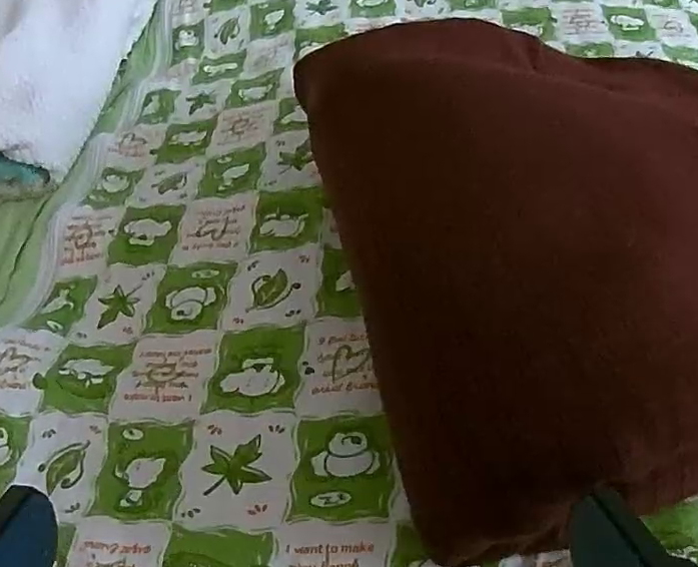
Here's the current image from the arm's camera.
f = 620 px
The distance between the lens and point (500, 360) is 7.3 inches.
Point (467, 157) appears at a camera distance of 9.0 inches.
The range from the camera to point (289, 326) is 11.2 inches.
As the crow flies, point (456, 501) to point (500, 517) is 0.6 inches.
